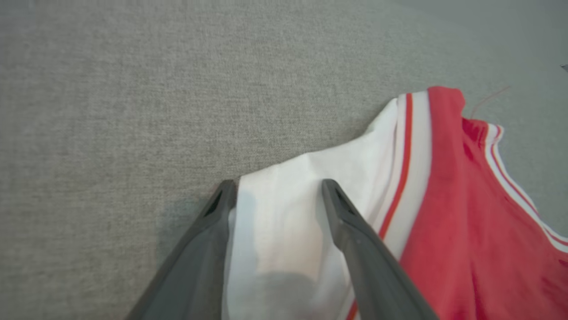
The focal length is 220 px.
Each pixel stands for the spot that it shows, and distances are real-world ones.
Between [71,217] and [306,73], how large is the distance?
0.434 feet

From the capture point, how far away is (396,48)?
17.5 centimetres

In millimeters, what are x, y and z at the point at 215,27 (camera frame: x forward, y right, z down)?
(121, -39, -81)

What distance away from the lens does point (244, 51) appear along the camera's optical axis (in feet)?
0.40

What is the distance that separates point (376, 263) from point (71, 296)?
103mm

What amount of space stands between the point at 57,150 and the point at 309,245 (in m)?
0.11

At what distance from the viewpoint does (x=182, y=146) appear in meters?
0.10

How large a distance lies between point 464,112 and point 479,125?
0.117ft

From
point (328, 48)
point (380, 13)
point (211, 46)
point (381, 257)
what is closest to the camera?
point (381, 257)

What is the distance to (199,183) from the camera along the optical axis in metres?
0.09

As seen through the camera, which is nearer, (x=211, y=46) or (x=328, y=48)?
(x=211, y=46)

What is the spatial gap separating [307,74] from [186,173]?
9.1cm

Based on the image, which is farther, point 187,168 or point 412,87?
point 412,87

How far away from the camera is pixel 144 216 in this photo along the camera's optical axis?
0.275 feet

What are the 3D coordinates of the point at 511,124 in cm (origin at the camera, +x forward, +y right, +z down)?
(21.6, 23.9, -4.9)

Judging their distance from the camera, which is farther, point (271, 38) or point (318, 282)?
point (271, 38)

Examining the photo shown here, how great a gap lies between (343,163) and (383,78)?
0.09 m

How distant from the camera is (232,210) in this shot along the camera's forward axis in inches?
3.63

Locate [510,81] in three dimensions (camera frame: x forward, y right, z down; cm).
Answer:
(25.4, 28.4, -11.2)

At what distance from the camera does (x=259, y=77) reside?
0.393 feet

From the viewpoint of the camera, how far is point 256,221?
0.312ft

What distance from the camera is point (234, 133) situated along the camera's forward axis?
105mm

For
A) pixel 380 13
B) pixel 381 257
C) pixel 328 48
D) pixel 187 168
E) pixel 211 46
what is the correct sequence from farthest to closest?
pixel 380 13 > pixel 328 48 > pixel 211 46 > pixel 187 168 > pixel 381 257
